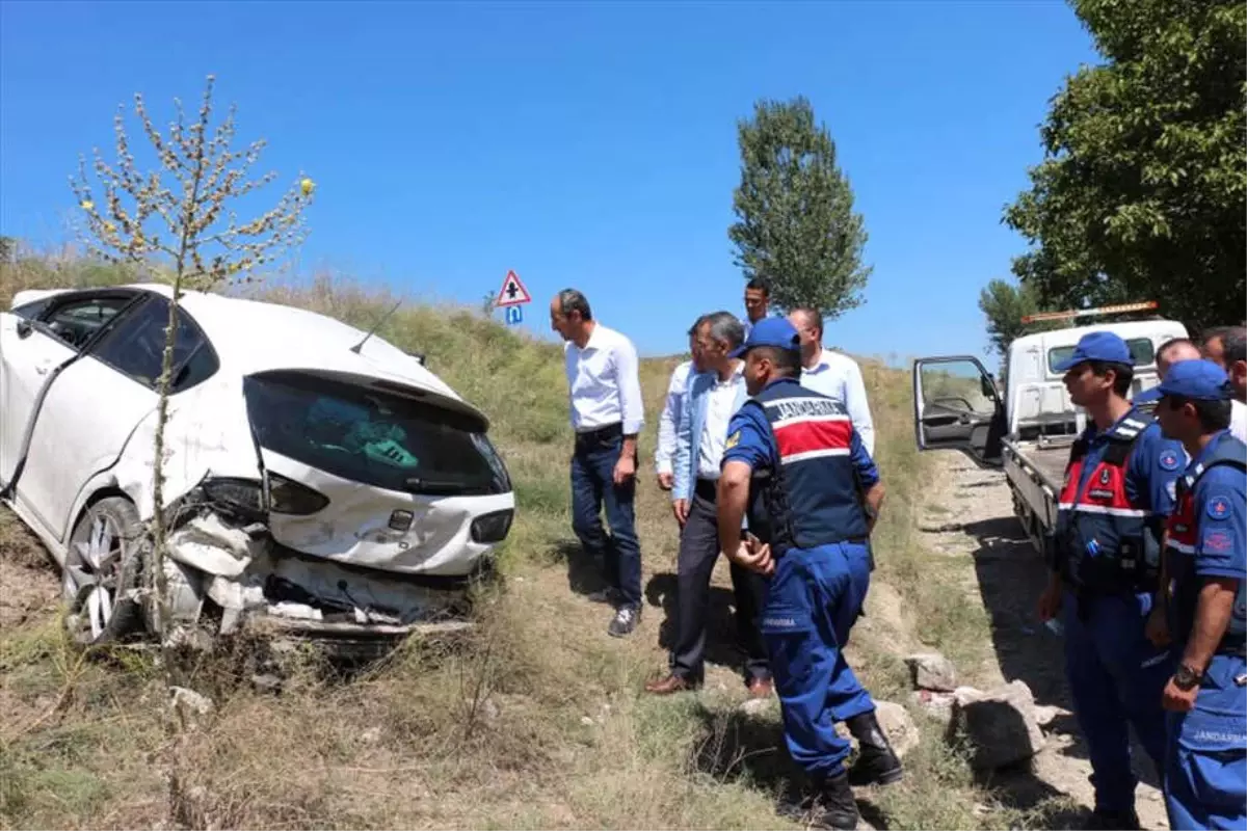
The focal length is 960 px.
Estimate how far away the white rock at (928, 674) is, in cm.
519.1
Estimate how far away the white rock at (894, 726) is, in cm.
435.9
